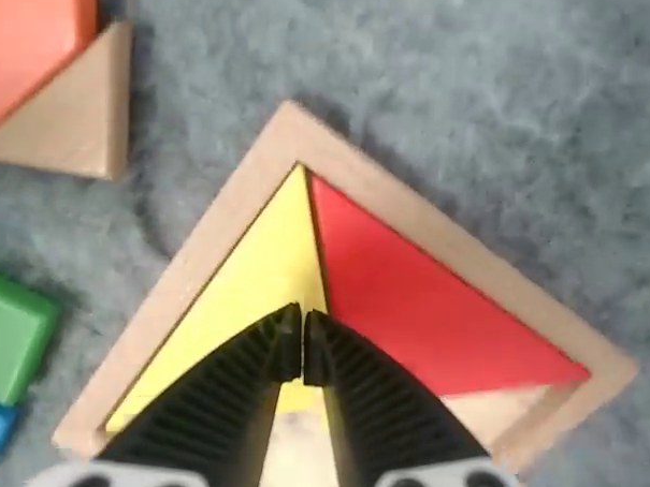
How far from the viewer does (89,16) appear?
116 mm

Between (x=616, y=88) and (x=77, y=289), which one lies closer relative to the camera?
(x=616, y=88)

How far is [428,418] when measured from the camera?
8.8 centimetres

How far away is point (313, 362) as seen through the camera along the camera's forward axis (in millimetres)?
109

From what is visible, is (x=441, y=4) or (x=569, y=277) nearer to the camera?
(x=441, y=4)

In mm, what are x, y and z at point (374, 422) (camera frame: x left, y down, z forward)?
(-9, 32, 87)

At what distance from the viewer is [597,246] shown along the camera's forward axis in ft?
0.46

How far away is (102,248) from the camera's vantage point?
144mm

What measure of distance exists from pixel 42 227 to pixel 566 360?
0.16 meters

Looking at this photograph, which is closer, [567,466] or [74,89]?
[74,89]

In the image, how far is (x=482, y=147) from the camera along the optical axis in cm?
13.0

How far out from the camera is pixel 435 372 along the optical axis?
0.473 ft

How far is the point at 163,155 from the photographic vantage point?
13.3 centimetres

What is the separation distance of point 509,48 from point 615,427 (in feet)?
0.41

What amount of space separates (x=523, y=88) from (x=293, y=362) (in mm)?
89

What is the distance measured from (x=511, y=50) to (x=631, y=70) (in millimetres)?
31

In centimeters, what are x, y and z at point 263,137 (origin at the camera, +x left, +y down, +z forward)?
(1.5, -2.6, 12.1)

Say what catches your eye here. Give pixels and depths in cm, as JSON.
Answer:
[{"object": "large red triangle", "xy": [405, 296], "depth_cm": 13.6}, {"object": "large yellow triangle", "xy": [249, 286], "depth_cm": 13.7}]
